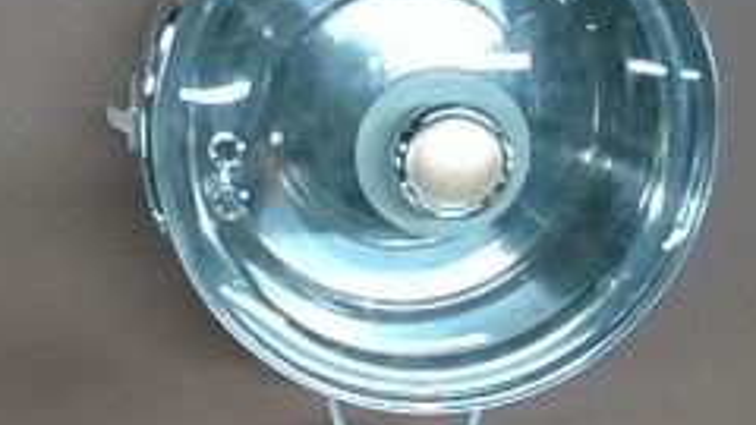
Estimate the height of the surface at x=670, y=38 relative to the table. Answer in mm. About 99 mm.
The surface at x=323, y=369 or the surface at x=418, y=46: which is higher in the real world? The surface at x=323, y=369.
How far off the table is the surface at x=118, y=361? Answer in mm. About 0 mm.
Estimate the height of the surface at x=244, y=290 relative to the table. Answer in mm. About 124 mm.
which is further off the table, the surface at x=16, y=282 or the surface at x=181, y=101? The surface at x=181, y=101.
